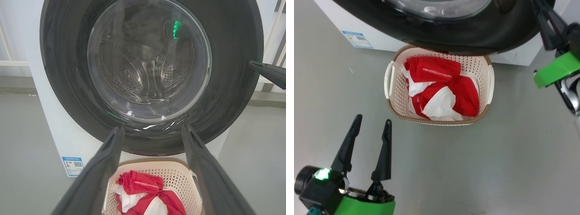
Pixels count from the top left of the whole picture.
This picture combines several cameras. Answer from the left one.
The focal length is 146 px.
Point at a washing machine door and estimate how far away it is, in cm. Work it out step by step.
Pixel: (229, 74)
Edges: (47, 77), (258, 77)
Apparent size = 258 - 47 = 211 px
Physical size: about 49.2 cm
Depth = focal length * physical size / apparent size = 146 * 49.2 / 211 = 34.0 cm
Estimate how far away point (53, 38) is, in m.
0.30
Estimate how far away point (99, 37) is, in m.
0.35
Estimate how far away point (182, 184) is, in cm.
55.2
